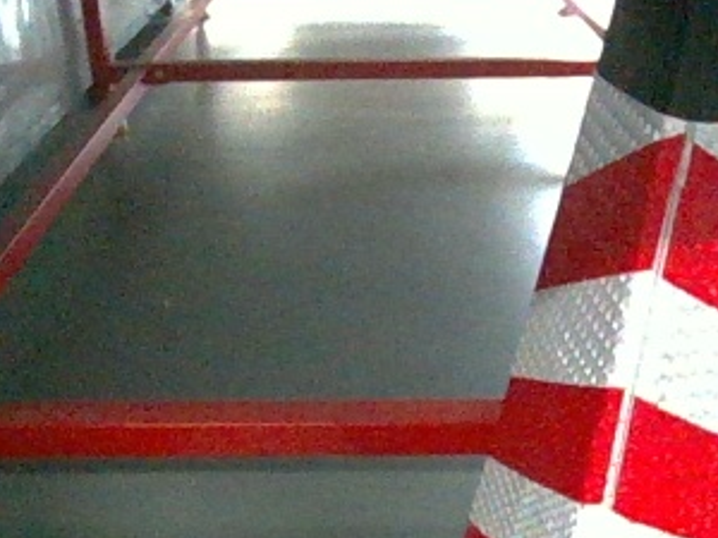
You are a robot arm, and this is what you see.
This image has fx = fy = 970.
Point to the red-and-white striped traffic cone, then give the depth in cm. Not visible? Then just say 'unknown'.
(673, 474), 48.6 cm
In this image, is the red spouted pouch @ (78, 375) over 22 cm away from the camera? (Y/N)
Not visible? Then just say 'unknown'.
unknown
